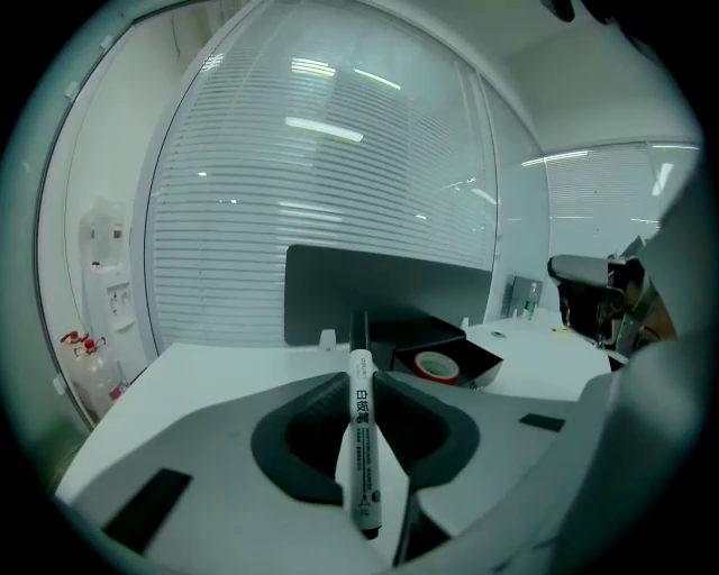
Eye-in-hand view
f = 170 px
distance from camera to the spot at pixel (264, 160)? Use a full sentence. The spot at pixel (264, 160) is at a depth of 12.1 inches.
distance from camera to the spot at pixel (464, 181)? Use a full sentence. The spot at pixel (464, 181) is at a depth of 20.9 inches.
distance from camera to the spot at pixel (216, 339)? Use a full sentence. The spot at pixel (216, 339) is at a depth of 12.9 inches.
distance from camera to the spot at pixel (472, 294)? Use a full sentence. The spot at pixel (472, 294) is at a depth of 22.9 inches.
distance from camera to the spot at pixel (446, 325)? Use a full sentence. The spot at pixel (446, 325) is at a depth of 17.4 inches.
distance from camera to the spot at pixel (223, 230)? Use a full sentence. The spot at pixel (223, 230) is at a depth of 12.0 inches.
